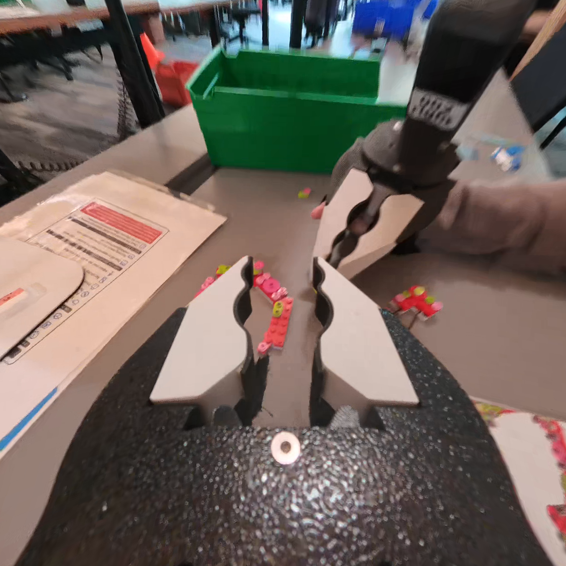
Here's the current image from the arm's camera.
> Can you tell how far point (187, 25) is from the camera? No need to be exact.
Around 411 cm.
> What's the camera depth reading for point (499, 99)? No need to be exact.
Around 74 cm.
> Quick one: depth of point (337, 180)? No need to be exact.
Around 20 cm.
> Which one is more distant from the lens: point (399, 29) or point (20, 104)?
Point (20, 104).
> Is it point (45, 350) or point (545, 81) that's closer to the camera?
Point (45, 350).
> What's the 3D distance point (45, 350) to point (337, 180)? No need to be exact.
Around 28 cm.
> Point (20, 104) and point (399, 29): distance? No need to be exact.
Around 331 cm.
